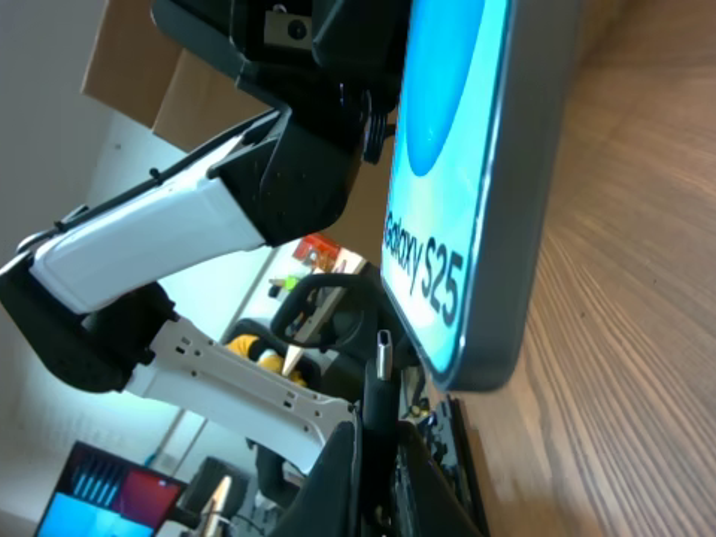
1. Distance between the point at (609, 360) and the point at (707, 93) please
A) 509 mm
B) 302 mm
B) 302 mm
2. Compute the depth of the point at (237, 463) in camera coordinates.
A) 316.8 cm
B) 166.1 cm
A) 316.8 cm
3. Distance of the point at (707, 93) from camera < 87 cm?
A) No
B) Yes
B) Yes
